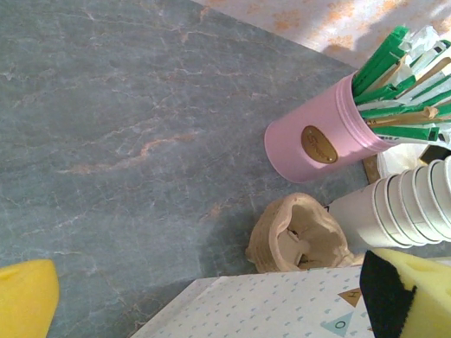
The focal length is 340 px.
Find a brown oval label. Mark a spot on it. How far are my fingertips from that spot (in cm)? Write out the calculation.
Where the fingertips would meet: pixel (207, 266), depth ≈ 9.4 cm
Brown oval label: pixel (316, 144), depth ≈ 43.3 cm
Ahead = object depth − fingertip depth = 43.3 − 9.4 = 33.9 cm
Right of the fingertips ≈ 14.3 cm
Down from the fingertips ≈ -3.0 cm
Straight-line distance = √(ahead² + right² + down²) = √(33.9² + 14.3² + (-3.0)²) = 36.9 cm
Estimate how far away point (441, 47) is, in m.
0.383
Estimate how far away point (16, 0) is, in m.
0.393
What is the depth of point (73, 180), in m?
0.347
